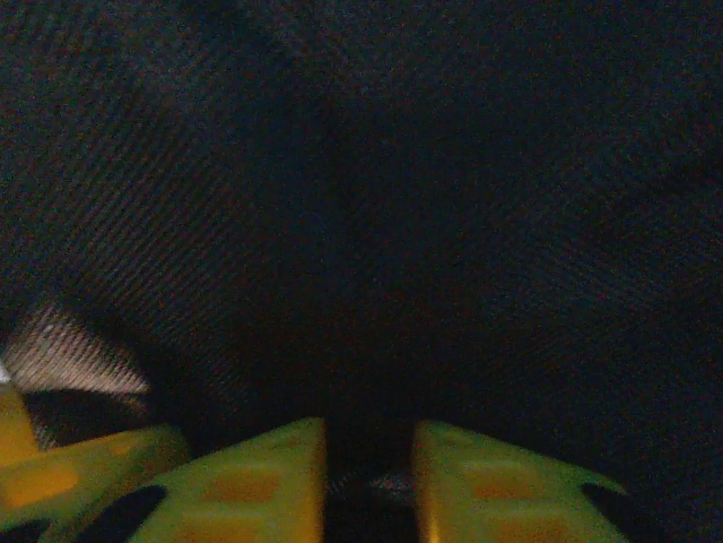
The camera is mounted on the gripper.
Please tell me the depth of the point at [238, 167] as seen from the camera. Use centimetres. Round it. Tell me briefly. Roughly 9 cm from the viewpoint.
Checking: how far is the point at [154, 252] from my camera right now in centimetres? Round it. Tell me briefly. 9 cm or so.
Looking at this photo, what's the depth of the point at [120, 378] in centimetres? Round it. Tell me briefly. Its depth is about 10 cm.
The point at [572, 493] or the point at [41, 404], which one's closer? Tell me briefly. That's the point at [572, 493].
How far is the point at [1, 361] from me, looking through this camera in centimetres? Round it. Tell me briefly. Around 10 cm.
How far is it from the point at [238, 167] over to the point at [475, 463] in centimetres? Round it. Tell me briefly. The distance is about 7 cm.
